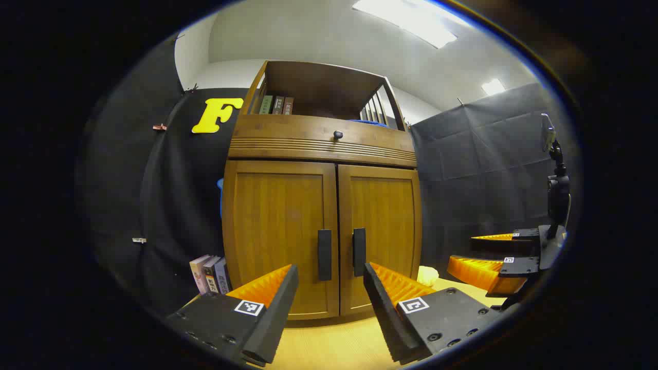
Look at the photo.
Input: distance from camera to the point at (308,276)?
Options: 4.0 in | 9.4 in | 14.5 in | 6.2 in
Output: 14.5 in
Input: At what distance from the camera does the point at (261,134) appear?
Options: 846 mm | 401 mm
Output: 401 mm
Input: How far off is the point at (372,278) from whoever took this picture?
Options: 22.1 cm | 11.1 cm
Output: 11.1 cm
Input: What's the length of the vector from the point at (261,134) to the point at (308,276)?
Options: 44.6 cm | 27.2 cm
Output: 44.6 cm
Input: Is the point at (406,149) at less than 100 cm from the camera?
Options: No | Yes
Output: Yes
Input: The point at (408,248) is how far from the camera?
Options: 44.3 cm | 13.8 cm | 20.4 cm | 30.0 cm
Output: 44.3 cm
